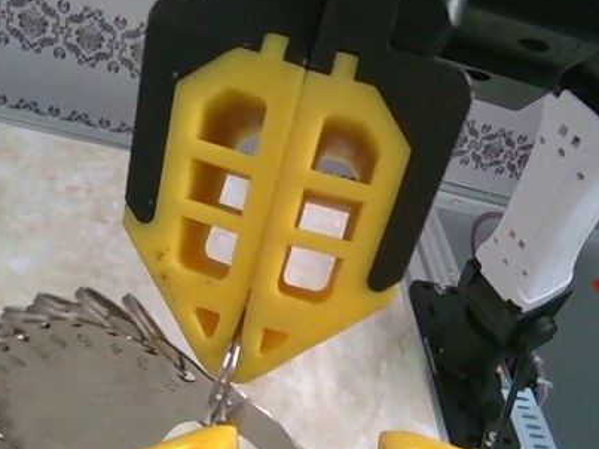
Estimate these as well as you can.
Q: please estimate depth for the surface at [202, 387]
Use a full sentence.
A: The z-distance from the camera to the surface at [202, 387] is 13 cm.
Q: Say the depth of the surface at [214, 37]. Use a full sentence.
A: From where the picture was taken, the surface at [214, 37] is about 9 cm away.
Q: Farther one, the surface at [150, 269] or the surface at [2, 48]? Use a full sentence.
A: Between the surface at [150, 269] and the surface at [2, 48], the greater distance from the camera belongs to the surface at [2, 48].
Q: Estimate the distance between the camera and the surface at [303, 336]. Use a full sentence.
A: The picture puts the surface at [303, 336] at a depth of 11 cm.
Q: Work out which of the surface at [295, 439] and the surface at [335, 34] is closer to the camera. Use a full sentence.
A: Between the surface at [295, 439] and the surface at [335, 34], the one more in the foreground is the surface at [335, 34].
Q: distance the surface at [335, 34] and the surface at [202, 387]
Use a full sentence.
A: The distance from the surface at [335, 34] to the surface at [202, 387] is 8 cm.
